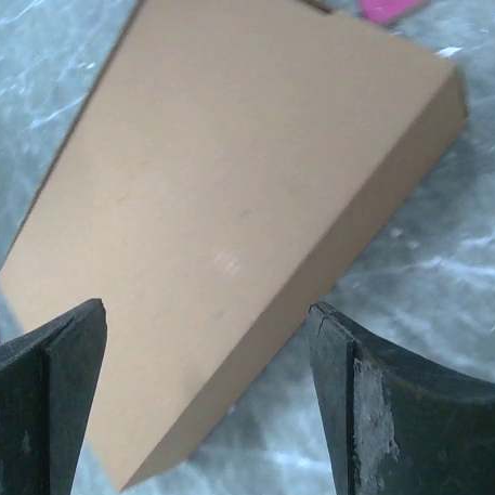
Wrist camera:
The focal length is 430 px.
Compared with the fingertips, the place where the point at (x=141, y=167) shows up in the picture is higher.
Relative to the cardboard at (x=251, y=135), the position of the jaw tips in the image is lower.
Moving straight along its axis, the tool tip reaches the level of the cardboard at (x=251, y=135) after 9.2 cm.
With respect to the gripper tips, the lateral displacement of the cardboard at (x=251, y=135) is 1.7 cm right.
